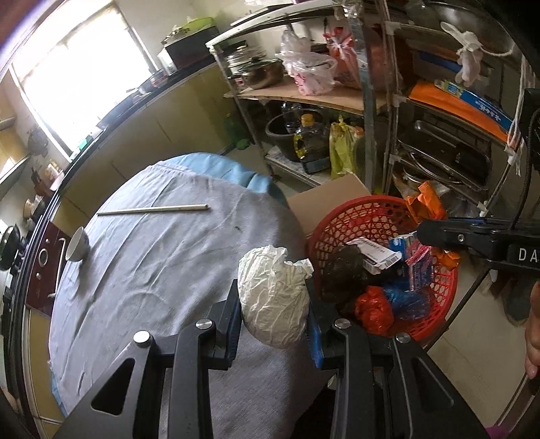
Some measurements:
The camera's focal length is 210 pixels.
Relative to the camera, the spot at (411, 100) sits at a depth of 31 cm.
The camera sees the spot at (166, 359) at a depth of 6 cm.
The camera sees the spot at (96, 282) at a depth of 36 cm.
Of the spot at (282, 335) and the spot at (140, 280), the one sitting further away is the spot at (140, 280).
